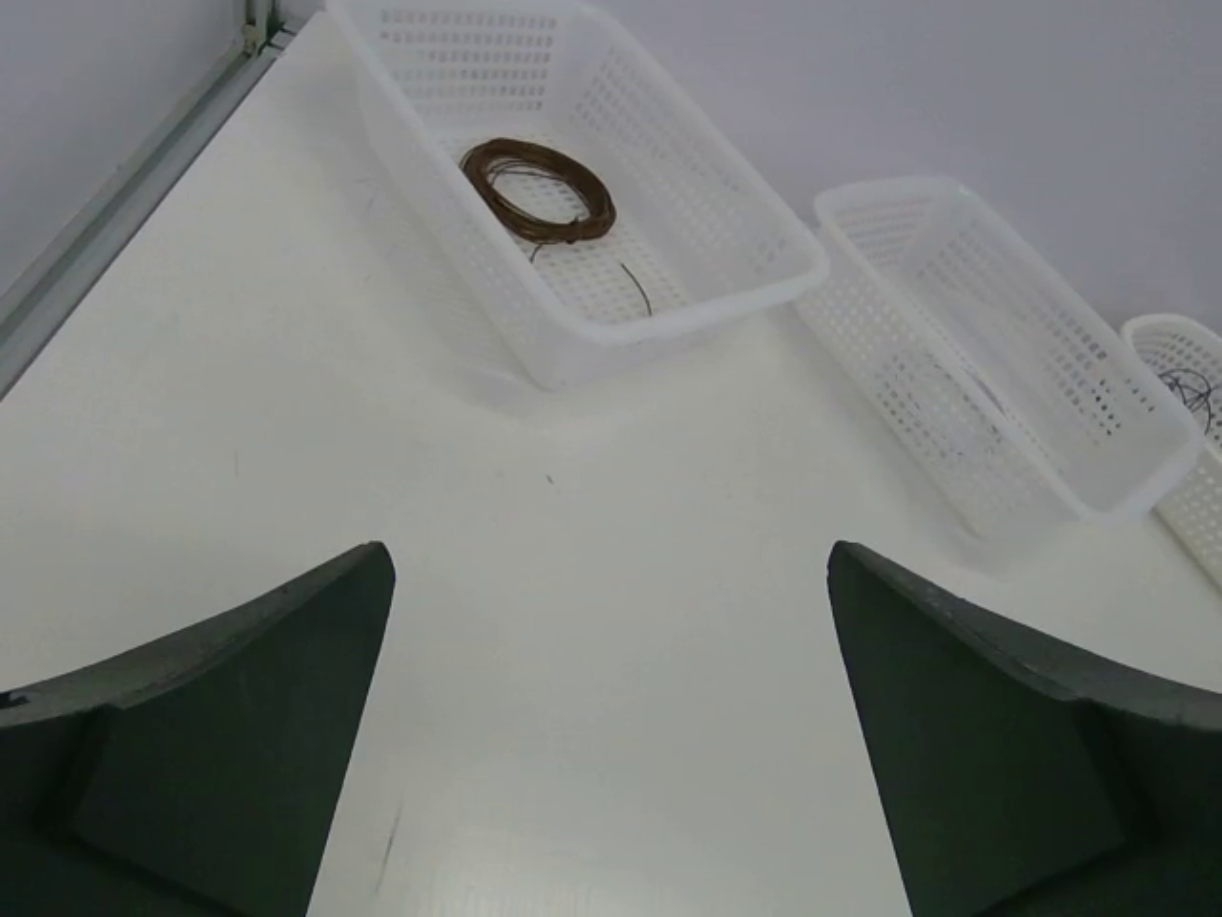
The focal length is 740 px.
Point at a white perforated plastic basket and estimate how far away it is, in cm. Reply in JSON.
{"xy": [1003, 383], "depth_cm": 74.7}
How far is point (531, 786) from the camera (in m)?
0.386
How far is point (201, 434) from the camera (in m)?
0.429
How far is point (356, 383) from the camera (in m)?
0.483
